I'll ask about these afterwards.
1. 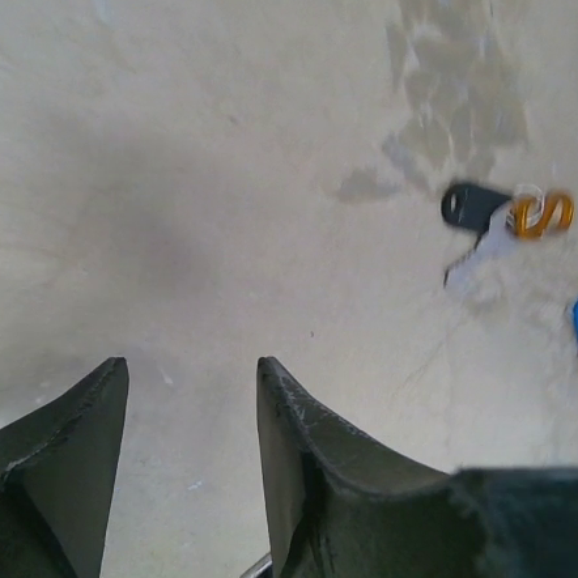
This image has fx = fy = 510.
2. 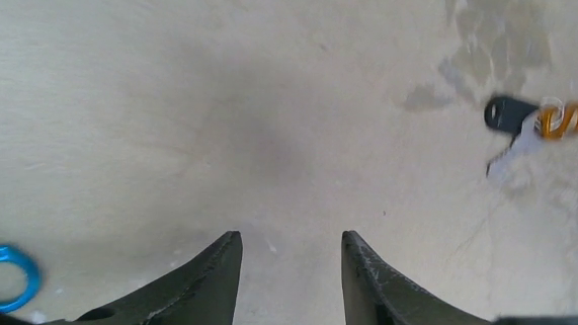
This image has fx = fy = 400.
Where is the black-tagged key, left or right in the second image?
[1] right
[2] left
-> 1
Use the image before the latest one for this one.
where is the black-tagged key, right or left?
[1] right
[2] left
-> 1
